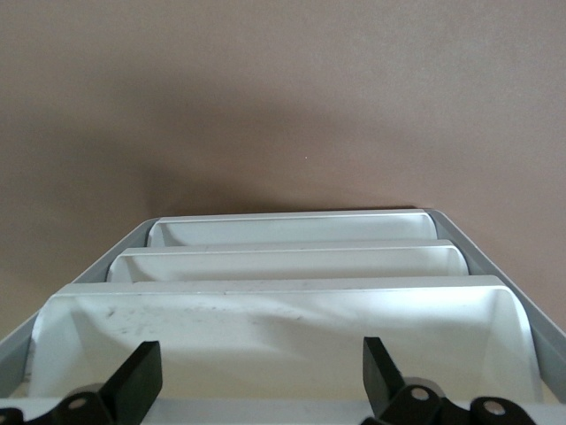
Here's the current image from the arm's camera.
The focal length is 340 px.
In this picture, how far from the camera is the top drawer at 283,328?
0.193 m
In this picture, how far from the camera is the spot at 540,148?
0.295 m
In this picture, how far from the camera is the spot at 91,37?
0.280 m
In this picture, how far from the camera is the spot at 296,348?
0.197 m
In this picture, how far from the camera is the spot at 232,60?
0.281 m
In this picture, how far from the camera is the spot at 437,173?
0.308 m
